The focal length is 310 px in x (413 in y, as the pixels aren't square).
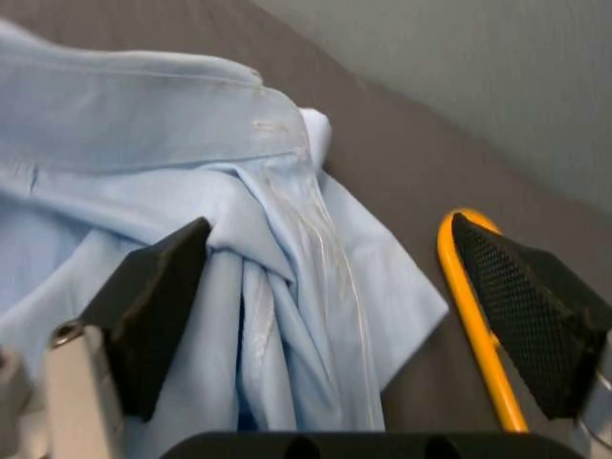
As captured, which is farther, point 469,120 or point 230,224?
point 469,120

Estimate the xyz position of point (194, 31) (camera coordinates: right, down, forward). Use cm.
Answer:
(-11.4, -15.7, 32.4)

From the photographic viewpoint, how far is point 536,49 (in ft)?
0.85

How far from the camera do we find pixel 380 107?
0.33 meters

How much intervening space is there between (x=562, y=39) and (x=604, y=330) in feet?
0.87

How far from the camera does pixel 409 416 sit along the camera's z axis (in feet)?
0.55

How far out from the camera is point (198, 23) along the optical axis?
0.33 m

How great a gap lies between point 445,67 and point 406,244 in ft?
0.51

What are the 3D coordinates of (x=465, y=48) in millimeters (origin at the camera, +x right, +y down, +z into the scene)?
(152, -128, 288)

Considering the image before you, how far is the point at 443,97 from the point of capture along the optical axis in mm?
317

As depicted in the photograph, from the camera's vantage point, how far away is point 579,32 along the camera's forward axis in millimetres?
242

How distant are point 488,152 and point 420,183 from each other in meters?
0.10

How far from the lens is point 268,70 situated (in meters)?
0.32

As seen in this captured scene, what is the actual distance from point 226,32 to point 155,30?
0.233 feet

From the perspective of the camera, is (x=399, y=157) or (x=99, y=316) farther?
(x=399, y=157)

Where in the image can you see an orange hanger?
(470, 310)

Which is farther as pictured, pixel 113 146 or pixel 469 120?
pixel 469 120

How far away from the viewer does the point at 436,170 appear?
294 mm
